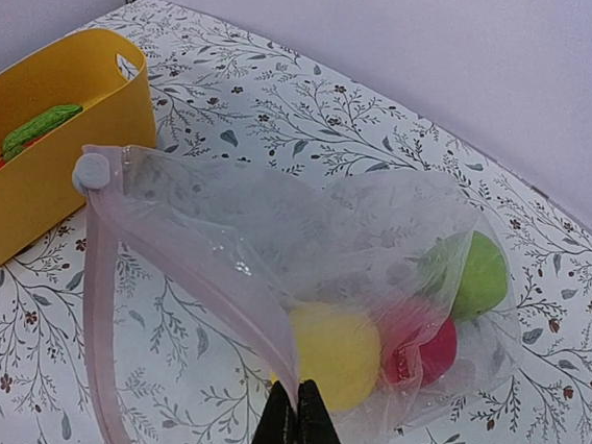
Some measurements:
Q1. Tell me the distance from the viewpoint to the surface at (24, 200). Measure in cm. Reply in plain English.
A1. Relative to the camera, the surface at (24, 200) sits at a depth of 27.1 centimeters.

Q2. How far away from the viewer does the surface at (560, 59) sit? Measure in cm. Reply in plain English.
A2. The surface at (560, 59) sits 29.0 centimeters from the camera.

Q3. The surface at (142, 45) closer than the surface at (448, 294)? Return a boolean.
A3. false

Q4. How far from the camera would you say the surface at (477, 408) is? Measure in cm. Reply in plain English.
A4. The distance between the camera and the surface at (477, 408) comes out to 25.6 centimeters.

